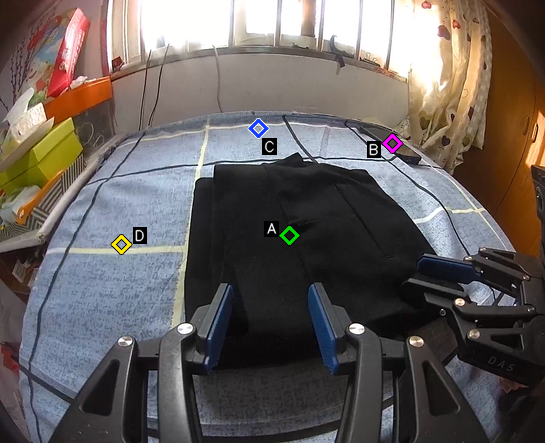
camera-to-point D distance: 0.174 m
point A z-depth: 0.156 m
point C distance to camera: 0.379 m
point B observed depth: 0.374 m
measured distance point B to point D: 0.512 m
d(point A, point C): 0.308 m
